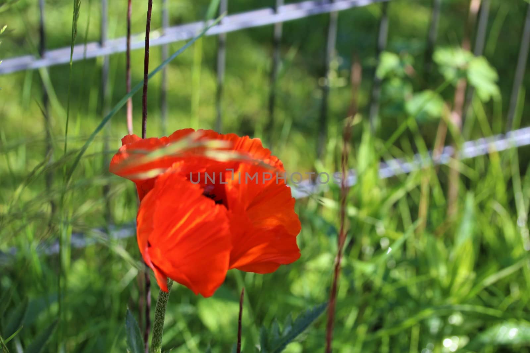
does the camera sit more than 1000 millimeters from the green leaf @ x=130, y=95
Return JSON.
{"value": false}

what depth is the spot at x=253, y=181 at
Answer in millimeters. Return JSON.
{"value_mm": 496}

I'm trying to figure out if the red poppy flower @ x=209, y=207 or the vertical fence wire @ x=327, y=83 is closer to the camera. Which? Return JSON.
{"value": "red poppy flower"}

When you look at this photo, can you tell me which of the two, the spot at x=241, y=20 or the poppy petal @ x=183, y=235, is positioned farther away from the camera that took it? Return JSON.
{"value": "spot at x=241, y=20"}

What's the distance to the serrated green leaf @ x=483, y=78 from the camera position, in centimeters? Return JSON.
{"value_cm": 108.9}

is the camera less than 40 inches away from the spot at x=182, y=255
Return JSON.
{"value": true}

